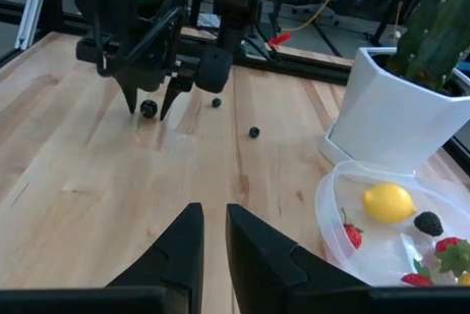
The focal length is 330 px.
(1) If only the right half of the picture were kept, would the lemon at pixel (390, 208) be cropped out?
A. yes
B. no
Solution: B.
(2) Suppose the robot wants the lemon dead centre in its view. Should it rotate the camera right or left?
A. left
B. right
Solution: B.
